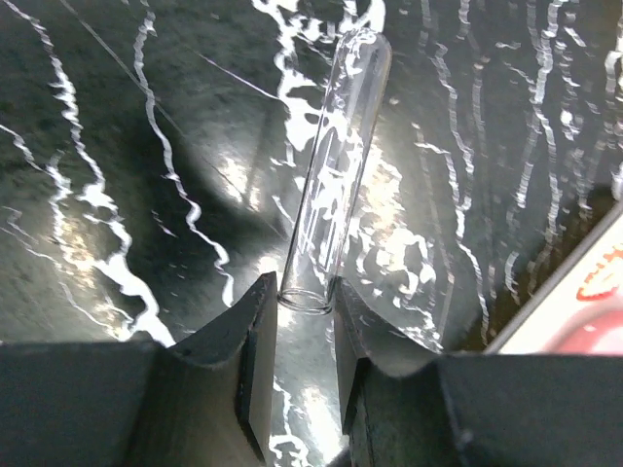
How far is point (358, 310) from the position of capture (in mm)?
106

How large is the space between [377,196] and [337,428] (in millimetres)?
140

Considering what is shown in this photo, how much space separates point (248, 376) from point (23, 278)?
0.12 meters

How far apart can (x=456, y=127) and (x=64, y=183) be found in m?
0.18

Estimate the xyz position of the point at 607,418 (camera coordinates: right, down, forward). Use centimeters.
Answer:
(2.4, 1.5, 3.1)

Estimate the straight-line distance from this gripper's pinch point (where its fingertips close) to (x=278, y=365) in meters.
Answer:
0.07

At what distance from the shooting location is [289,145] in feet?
0.55

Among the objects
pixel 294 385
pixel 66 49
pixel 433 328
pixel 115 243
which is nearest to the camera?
pixel 66 49

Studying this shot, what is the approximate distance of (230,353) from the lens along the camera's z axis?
0.241 ft

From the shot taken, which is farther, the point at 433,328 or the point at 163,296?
the point at 433,328

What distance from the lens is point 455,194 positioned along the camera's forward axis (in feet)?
0.70

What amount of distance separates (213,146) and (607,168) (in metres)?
0.27

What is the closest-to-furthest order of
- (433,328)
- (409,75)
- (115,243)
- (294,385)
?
(115,243)
(409,75)
(294,385)
(433,328)

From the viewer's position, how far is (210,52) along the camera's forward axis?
14.5 cm

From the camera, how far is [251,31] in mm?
149

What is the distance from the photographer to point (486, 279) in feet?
0.79

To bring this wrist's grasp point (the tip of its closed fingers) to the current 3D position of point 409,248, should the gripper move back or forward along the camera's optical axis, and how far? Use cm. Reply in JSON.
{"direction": "forward", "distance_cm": 6.1}

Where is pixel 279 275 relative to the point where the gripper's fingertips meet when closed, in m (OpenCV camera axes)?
(-0.014, -0.001, 0.033)

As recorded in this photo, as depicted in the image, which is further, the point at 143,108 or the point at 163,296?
the point at 163,296

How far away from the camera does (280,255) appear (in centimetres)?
18.0

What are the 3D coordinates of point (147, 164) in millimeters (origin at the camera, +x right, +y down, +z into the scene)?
(-64, -28, 147)

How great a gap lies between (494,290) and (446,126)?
116mm

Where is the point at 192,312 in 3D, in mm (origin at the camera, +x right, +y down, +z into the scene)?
(-54, 34, 170)

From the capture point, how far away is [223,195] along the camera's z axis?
0.16 metres

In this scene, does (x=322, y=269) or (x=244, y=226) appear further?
(x=244, y=226)

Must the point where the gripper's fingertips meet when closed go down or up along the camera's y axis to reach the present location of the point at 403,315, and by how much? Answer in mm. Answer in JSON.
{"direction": "down", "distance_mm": 27}

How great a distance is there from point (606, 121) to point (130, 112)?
11.18 inches
